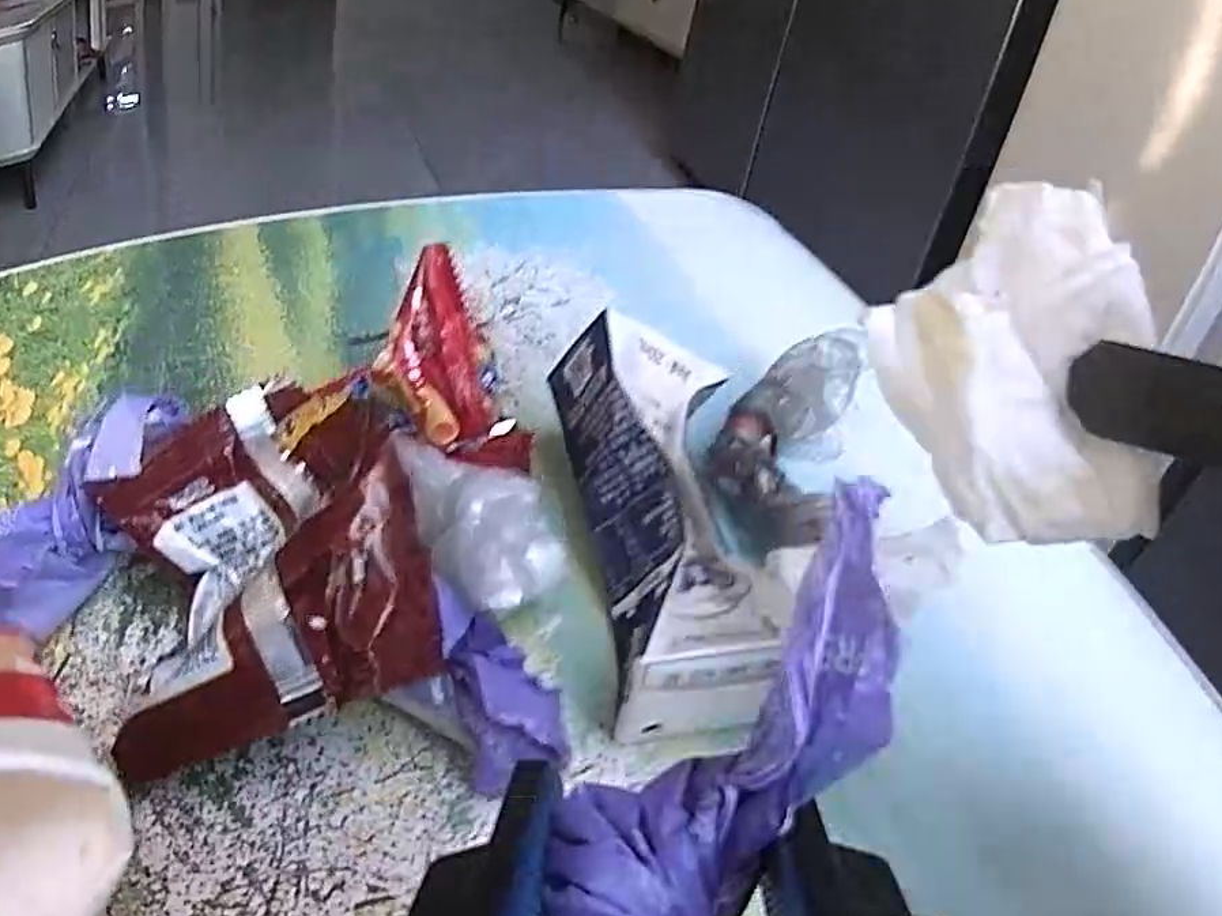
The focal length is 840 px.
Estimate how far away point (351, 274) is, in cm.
34.5
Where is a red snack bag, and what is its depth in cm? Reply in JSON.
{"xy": [335, 621], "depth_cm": 17.4}
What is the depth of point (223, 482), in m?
0.21
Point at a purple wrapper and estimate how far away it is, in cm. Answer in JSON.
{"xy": [653, 873], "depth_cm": 9.9}
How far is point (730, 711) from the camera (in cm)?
21.5
